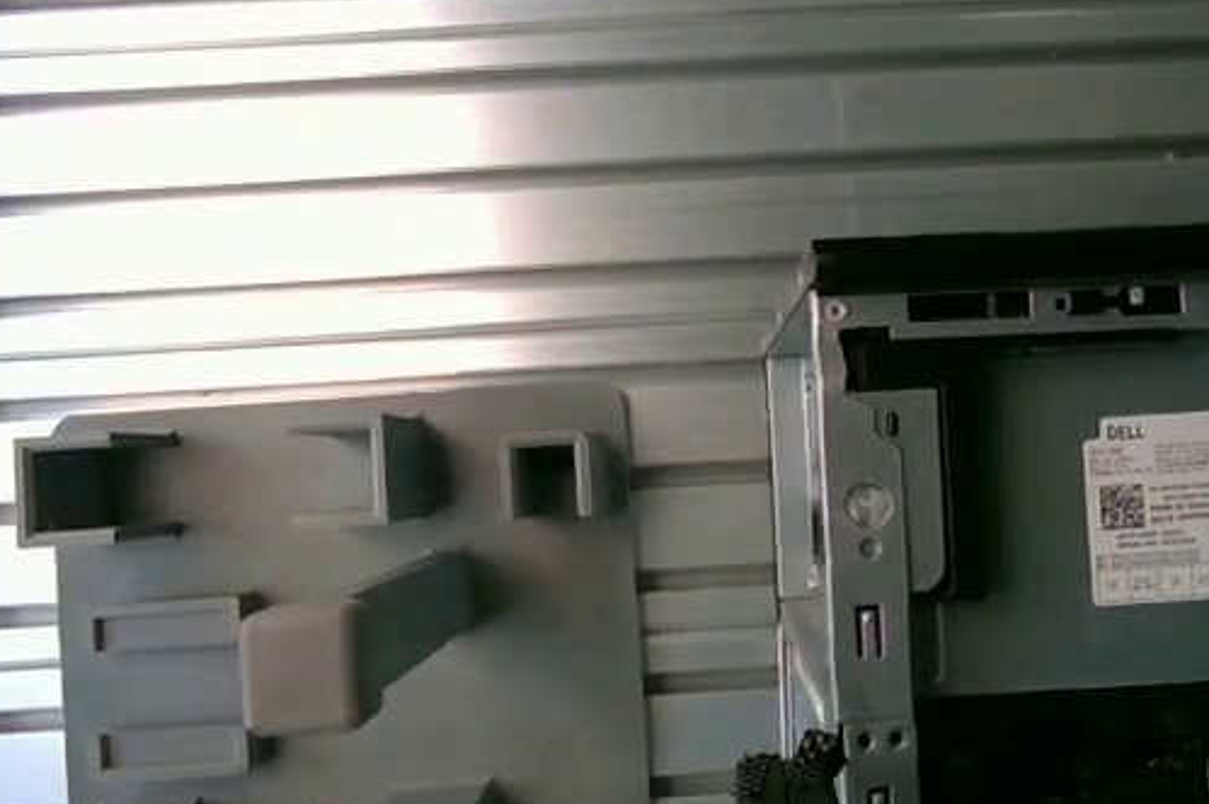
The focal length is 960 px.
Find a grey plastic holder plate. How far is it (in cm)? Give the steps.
Location: (514, 734)
Endpoints: (67, 696), (640, 660)
Span in the image = √((640 − 67)² + (696 − 660)²) = 574 px
True span ≈ 21.6 cm
Depth = focal length × true span / span in the image = 960 × 21.6 / 574 = 36.1 cm
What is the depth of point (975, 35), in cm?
37.9
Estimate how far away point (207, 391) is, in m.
0.369
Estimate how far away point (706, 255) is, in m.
0.374
